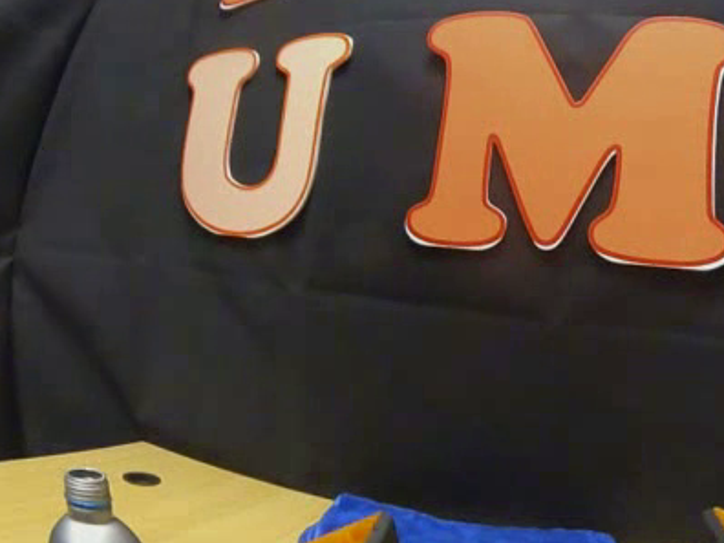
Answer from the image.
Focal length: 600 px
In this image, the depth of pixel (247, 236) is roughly 79.2 cm.
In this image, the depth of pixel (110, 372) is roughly 95.1 cm.
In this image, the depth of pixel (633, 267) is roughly 55.0 cm.
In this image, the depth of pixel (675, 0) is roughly 52.1 cm.
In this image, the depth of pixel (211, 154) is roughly 83.4 cm.
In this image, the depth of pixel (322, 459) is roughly 74.3 cm.
